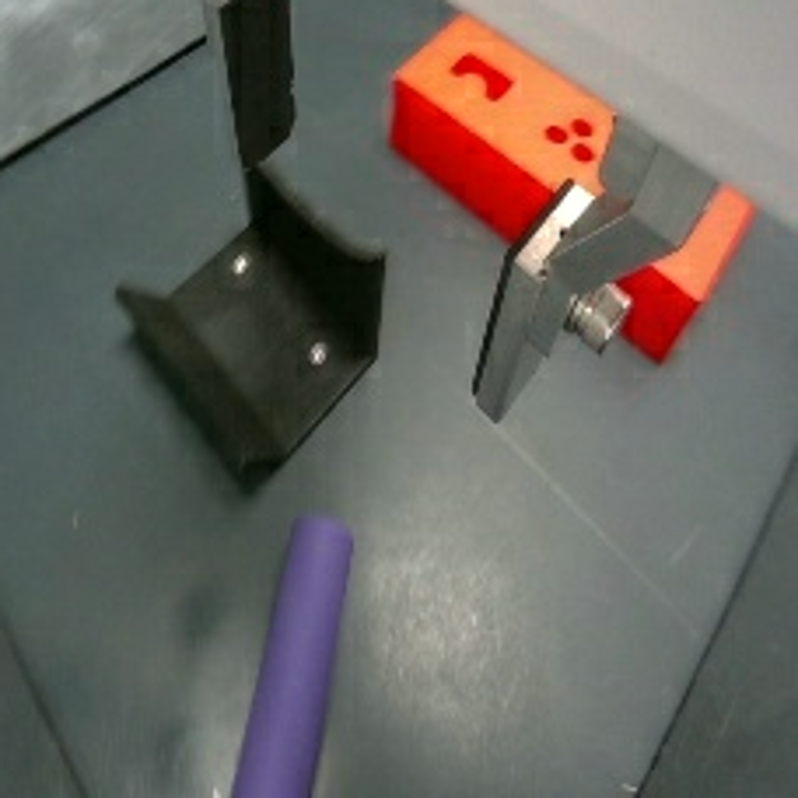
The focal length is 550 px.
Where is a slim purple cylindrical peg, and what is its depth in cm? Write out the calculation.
Position in the image: (285, 722)
Edge pixels: (263, 653), (331, 668)
Size in the image = √((331 − 263)² + (668 − 653)²) = 70 px
Physical size ≈ 3.1 cm
Depth = focal length × physical size ÷ size in the image = 550 × 3.1 ÷ 70 = 24.4 cm
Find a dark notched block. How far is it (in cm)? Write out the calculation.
Position in the image: (271, 334)
Edge pixels: (213, 257), (339, 398)
Size in the image = √((339 − 213)² + (398 − 257)²) = 189 px
Physical size ≈ 11.7 cm
Depth = focal length × physical size ÷ size in the image = 550 × 11.7 ÷ 189 = 34.0 cm
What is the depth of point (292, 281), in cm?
36.3
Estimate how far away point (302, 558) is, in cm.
26.0
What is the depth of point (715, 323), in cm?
36.4
